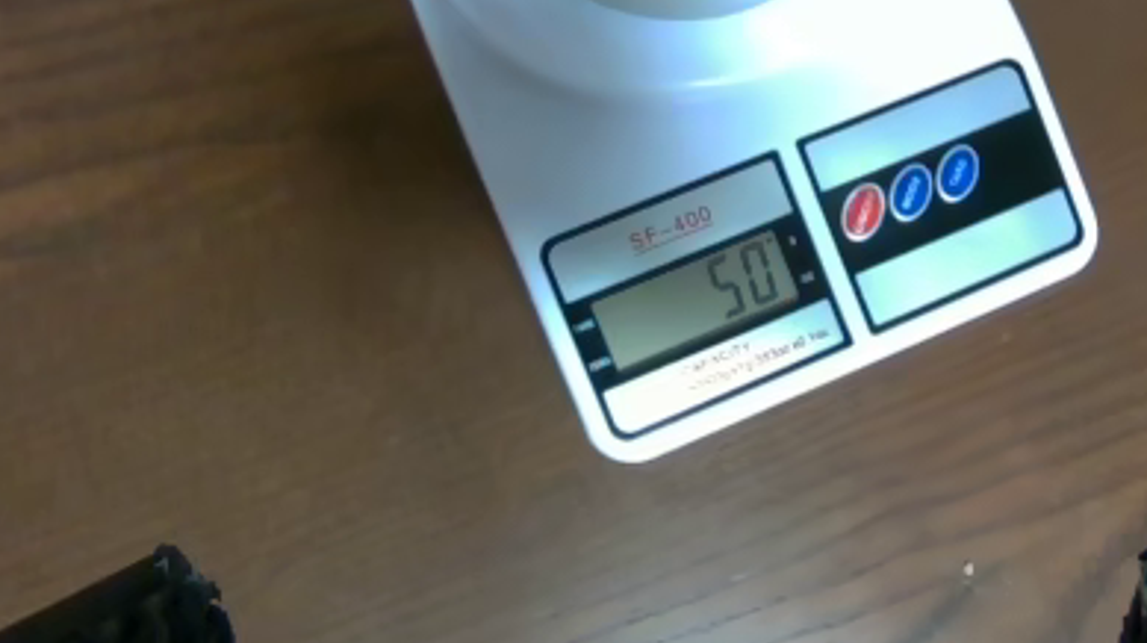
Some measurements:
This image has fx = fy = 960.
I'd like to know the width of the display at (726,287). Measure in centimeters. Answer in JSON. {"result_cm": 1.9}
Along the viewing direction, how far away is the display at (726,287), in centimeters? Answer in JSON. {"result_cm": 25.1}
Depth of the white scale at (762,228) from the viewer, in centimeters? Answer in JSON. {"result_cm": 25.2}
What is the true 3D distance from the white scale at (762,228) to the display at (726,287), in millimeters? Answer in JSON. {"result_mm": 18}
